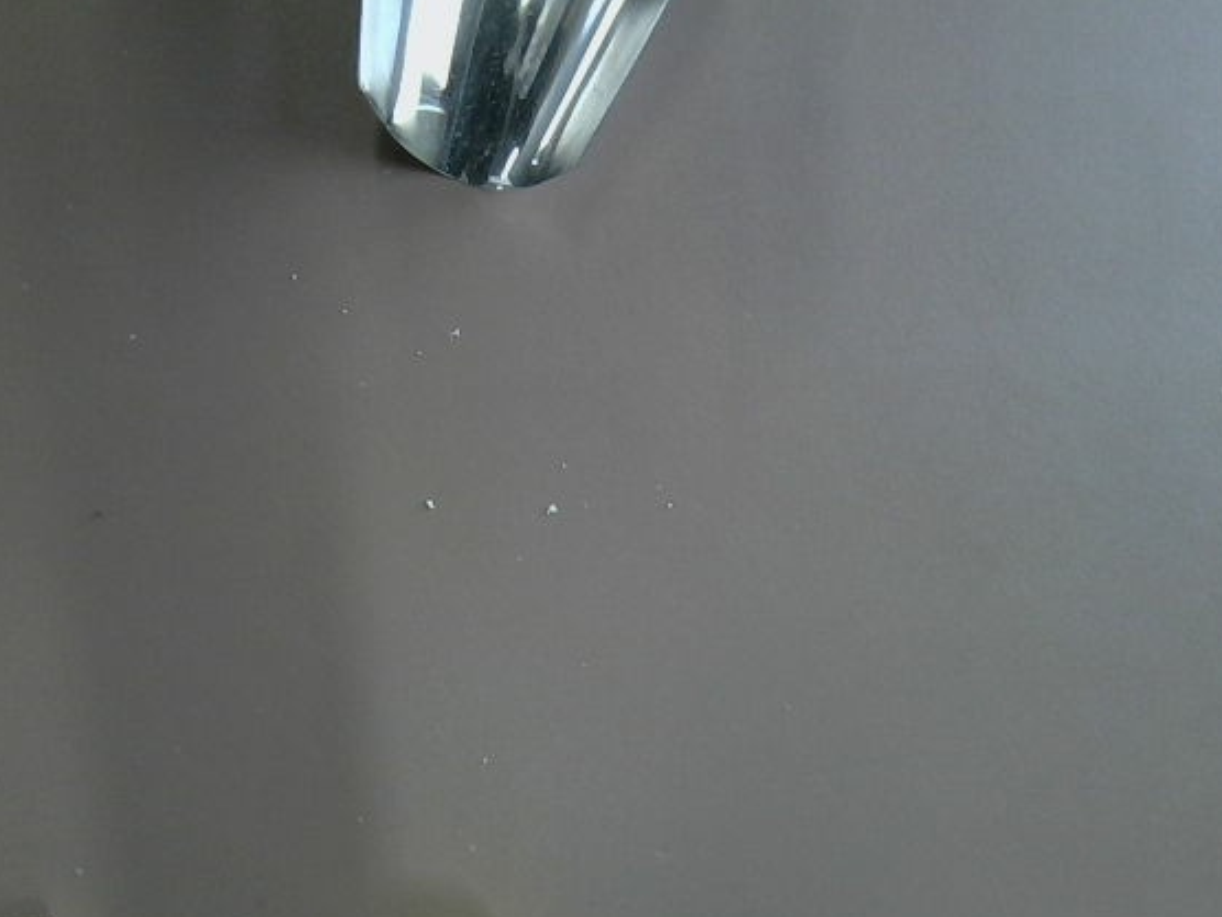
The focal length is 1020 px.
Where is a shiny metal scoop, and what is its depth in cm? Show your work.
Pixel: (497, 49)
Edge pixels: (359, 65), (631, 65)
Size in pixels = 631 - 359 = 272 px
True size ≈ 8.2 cm
Distance = focal length * true size / size in pixels = 1020 * 8.2 / 272 = 30.8 cm
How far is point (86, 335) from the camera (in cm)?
32.3
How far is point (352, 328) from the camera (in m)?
0.325
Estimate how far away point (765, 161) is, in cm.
32.3
